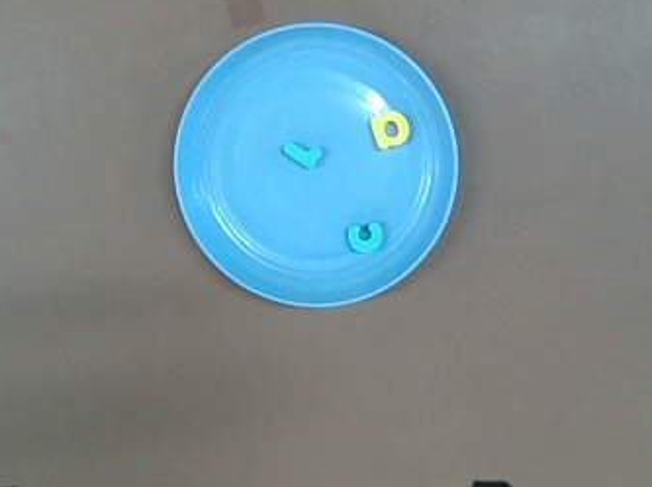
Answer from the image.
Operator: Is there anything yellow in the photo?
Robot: Yes, there is a small yellow piece shaped like a letter.
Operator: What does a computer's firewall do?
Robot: It filters network traffic to block unwanted connections.
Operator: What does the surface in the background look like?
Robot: A plain brown surface
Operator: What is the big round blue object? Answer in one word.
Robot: Plate
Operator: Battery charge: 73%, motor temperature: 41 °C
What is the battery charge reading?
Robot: 73%
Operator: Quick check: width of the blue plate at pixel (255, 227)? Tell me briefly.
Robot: Edge to edge, the blue plate at pixel (255, 227) spans 198 millimeters.
